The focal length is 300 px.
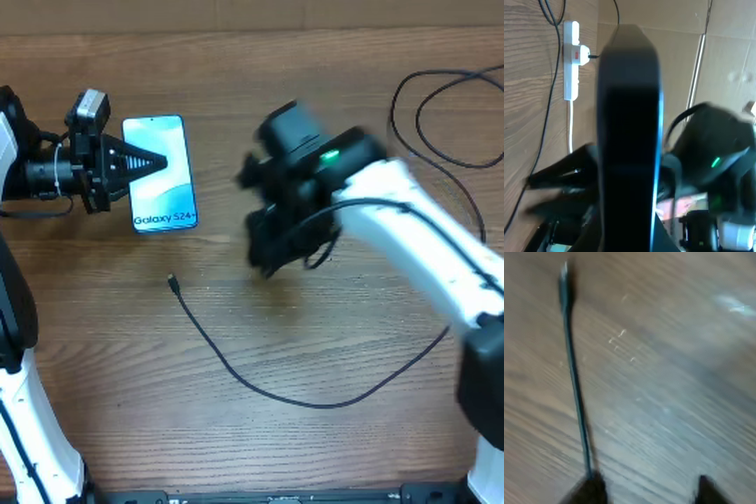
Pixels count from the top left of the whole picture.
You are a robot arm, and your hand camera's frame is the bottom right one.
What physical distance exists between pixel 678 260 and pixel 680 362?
6.4 cm

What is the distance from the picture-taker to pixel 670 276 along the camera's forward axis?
18.1 centimetres

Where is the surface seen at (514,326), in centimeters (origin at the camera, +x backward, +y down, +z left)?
(-24.8, -4.2, 9.3)

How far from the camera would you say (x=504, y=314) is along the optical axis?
24.9cm

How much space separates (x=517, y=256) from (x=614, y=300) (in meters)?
0.09

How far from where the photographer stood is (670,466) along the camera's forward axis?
0.720ft

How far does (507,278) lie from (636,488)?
0.20 metres

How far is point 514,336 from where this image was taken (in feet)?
0.82

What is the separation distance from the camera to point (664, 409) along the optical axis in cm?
20.8

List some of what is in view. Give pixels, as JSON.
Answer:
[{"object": "thin black charger cable", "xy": [576, 383]}]

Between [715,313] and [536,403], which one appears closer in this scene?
[715,313]

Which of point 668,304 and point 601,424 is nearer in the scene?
point 668,304

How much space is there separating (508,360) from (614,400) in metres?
0.10

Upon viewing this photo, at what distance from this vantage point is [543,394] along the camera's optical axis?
0.25 meters

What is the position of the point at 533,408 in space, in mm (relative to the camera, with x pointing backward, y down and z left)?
(-264, 27, 84)

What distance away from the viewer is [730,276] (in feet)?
0.55

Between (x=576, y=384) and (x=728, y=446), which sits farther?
(x=576, y=384)

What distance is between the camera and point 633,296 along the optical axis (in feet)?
0.64
